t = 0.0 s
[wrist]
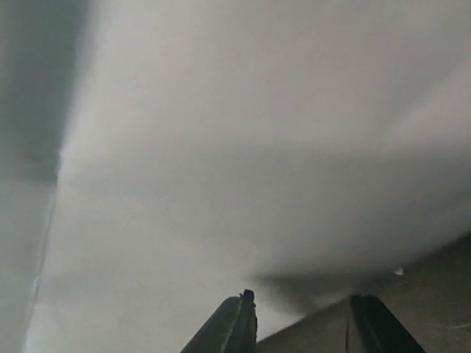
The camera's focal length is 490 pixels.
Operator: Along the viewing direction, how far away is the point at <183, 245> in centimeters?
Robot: About 10.5cm
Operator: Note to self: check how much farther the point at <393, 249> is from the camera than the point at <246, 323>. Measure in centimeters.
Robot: About 2.9cm
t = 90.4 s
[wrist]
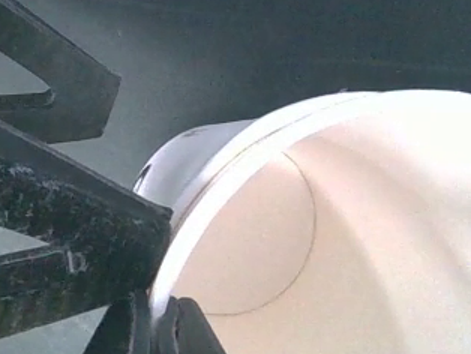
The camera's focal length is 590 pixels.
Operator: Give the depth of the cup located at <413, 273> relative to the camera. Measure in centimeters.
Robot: About 15.4cm
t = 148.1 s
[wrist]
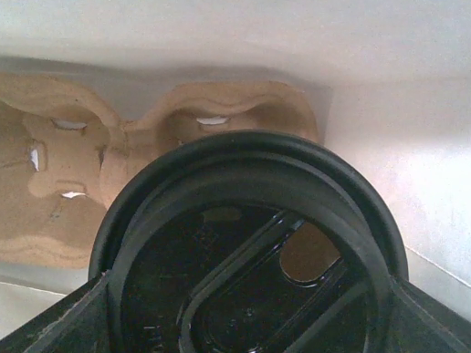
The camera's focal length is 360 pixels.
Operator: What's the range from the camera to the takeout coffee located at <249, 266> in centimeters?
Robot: About 8.7cm
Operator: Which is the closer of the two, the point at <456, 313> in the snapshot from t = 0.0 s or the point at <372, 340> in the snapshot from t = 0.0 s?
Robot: The point at <372, 340> in the snapshot from t = 0.0 s
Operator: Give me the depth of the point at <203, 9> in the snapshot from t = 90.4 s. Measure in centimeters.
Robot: About 24.5cm
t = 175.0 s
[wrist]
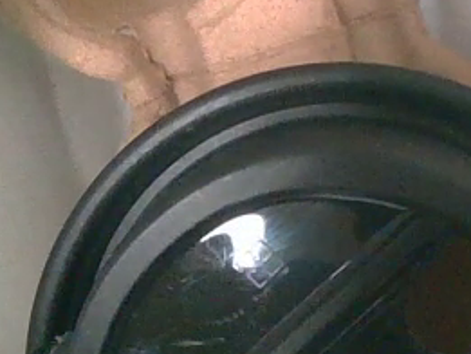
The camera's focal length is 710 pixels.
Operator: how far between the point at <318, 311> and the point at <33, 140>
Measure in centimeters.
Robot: About 12.6cm
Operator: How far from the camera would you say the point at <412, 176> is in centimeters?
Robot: About 8.2cm
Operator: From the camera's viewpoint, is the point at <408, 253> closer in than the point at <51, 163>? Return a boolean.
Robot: True
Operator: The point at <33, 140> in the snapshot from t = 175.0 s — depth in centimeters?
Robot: About 19.1cm
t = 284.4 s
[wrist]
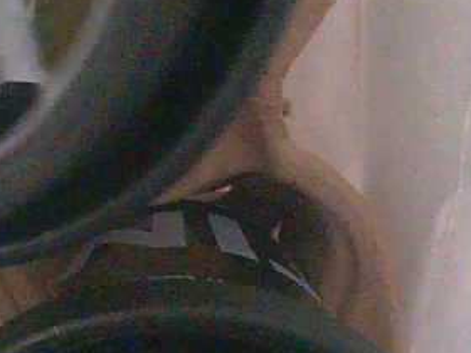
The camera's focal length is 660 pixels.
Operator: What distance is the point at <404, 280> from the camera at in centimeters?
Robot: About 19.6cm
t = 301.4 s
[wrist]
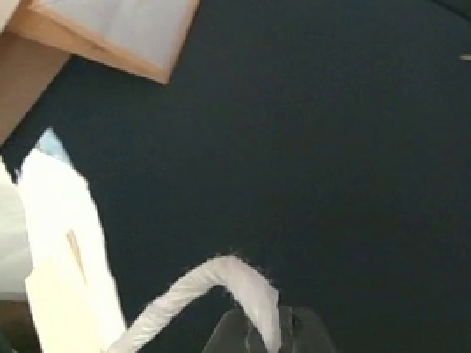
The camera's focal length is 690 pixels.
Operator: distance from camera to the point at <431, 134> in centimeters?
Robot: About 49.5cm
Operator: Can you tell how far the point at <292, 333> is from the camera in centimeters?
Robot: About 8.3cm
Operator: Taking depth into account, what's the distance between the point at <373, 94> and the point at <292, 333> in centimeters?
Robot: About 43.9cm
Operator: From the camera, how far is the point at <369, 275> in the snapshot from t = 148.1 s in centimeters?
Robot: About 8.2cm
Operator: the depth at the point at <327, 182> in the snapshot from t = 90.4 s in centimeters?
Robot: About 17.5cm
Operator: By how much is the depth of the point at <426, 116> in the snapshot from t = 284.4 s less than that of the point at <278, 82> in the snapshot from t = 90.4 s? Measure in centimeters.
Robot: 6.5cm
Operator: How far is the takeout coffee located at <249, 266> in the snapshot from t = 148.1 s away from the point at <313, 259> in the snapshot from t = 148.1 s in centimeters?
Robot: About 1.6cm
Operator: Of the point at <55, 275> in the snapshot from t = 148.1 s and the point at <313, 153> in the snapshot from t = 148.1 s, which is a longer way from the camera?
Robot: The point at <55, 275> in the snapshot from t = 148.1 s
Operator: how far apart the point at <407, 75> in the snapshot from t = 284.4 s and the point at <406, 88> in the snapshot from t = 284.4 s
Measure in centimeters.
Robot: About 0.4cm
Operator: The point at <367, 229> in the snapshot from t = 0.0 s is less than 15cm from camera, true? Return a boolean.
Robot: True
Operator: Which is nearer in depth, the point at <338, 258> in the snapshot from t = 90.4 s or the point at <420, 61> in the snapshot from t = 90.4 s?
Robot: The point at <338, 258> in the snapshot from t = 90.4 s
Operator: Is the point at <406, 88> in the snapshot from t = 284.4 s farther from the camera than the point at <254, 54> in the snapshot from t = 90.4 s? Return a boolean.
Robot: False
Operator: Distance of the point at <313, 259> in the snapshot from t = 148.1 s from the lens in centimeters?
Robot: About 8.7cm
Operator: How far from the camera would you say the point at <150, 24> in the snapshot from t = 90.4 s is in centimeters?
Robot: About 24.5cm
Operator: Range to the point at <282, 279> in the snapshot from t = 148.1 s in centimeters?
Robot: About 8.8cm
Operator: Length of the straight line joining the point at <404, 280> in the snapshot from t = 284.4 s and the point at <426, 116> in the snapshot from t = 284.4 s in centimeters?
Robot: About 4.7cm
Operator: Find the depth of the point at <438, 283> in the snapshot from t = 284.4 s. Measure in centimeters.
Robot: About 19.3cm
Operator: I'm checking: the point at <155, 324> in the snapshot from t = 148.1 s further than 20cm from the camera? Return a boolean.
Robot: False
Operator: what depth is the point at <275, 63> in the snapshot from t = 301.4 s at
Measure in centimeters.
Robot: About 50.7cm
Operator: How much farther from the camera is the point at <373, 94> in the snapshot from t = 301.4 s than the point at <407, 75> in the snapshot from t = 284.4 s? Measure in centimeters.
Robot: 32.1cm
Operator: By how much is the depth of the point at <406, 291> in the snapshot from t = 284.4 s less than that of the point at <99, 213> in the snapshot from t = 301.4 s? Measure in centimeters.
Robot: 25.9cm
